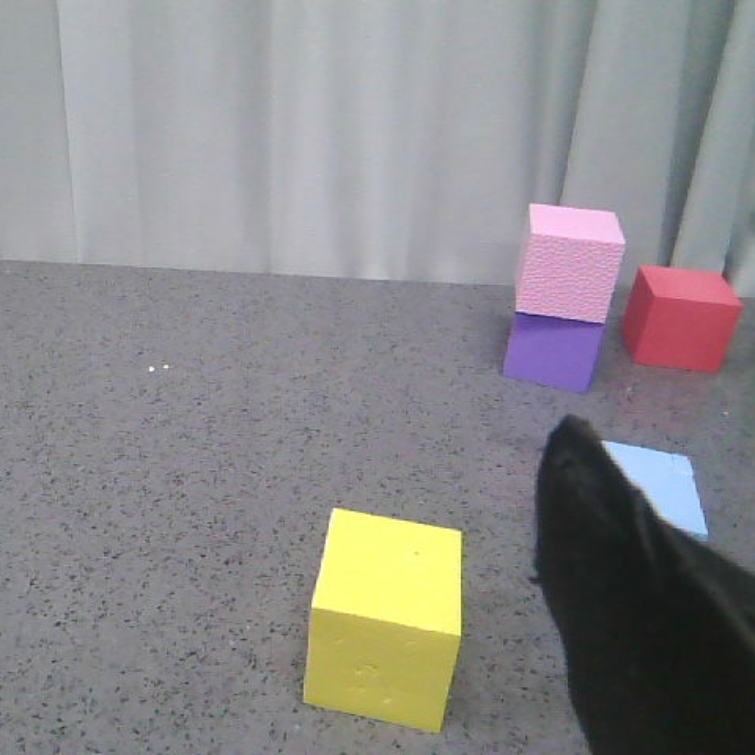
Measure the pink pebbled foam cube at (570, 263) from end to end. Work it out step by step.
Real span ≈ 8.0 cm
Opposite edges: (563, 316), (578, 209)
Span in the image = √((578 - 563)² + (316 - 209)²) = 108 px
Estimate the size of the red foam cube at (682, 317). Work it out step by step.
Real span ≈ 7.7 cm
Opposite edges: (676, 366), (688, 270)
Span in the image = √((688 - 676)² + (366 - 270)²) = 97 px
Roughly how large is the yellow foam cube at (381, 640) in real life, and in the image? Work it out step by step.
Real span ≈ 8.3 cm
Opposite edges: (368, 716), (404, 521)
Span in the image = √((404 - 368)² + (716 - 521)²) = 198 px
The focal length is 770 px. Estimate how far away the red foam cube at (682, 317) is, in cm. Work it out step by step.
Distance = focal length · real span / span in the image = 770 · 7.7 / 97 = 61.1 cm
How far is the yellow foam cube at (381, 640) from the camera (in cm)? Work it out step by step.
Distance = focal length · real span / span in the image = 770 · 8.3 / 198 = 32.3 cm
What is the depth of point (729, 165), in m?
0.66
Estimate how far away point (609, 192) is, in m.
0.67
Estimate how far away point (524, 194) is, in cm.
69.0
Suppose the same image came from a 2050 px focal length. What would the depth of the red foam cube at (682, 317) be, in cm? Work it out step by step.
Distance = focal length · real span / span in the image = 2050 · 7.7 / 97 = 162.7 cm
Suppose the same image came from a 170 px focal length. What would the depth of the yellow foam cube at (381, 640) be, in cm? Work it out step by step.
Distance = focal length · real span / span in the image = 170 · 8.3 / 198 = 7.1 cm
